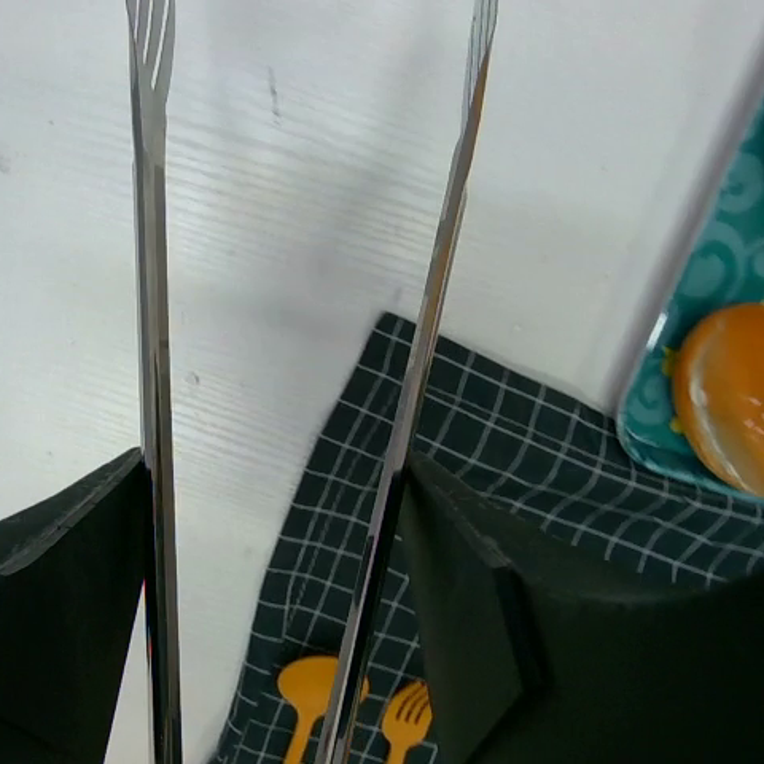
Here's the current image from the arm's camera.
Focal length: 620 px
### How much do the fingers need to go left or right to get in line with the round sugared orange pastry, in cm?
right: 16.4 centimeters

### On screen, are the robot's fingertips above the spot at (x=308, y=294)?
no

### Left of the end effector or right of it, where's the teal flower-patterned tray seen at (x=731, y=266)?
right

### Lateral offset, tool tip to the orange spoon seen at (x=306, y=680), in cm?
right: 0.7 centimeters

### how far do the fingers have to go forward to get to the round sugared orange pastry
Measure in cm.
6.4 centimeters

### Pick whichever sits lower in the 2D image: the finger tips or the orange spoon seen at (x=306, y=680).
the orange spoon seen at (x=306, y=680)

